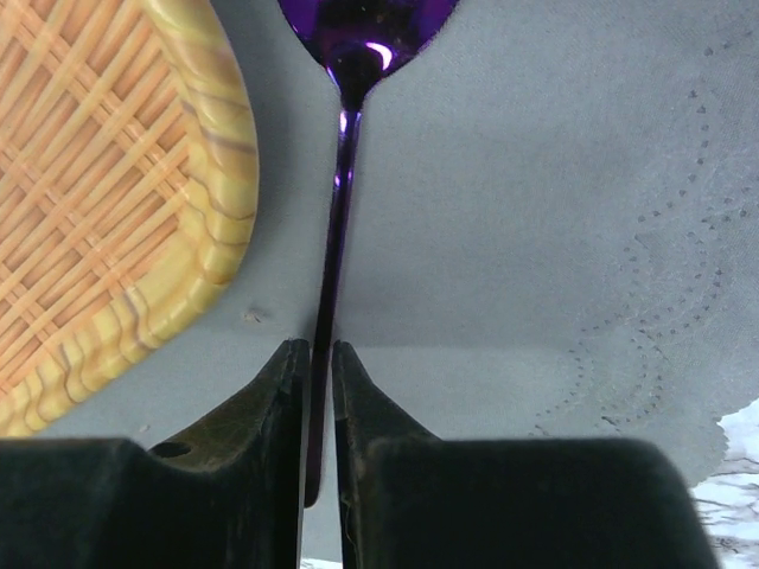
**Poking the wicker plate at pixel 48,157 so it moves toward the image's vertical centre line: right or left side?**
Left

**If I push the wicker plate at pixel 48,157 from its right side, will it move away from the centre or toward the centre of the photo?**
Away from the centre

